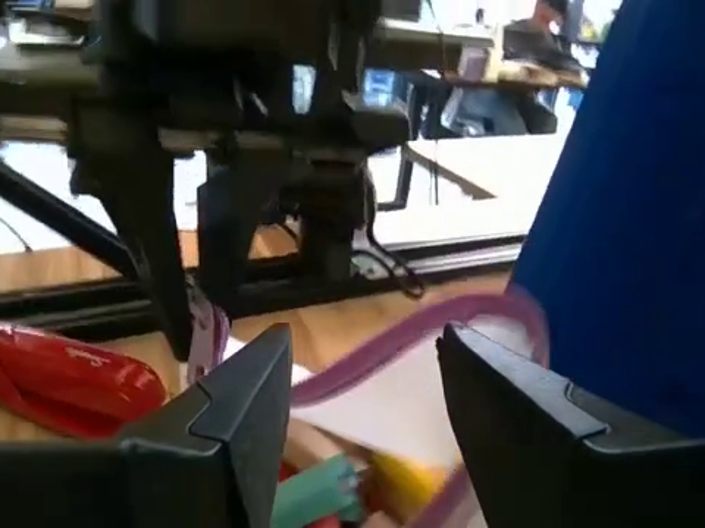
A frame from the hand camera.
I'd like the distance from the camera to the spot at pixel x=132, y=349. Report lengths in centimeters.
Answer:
The spot at pixel x=132, y=349 sits about 38.9 cm away.
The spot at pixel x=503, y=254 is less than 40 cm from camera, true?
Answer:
no
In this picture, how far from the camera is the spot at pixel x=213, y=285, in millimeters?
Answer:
176 mm from the camera.
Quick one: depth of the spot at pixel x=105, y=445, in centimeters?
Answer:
Depth: 3.5 cm.
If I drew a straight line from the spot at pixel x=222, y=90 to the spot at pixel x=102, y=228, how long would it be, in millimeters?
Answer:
They're about 252 mm apart.
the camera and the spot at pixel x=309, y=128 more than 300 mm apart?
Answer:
no
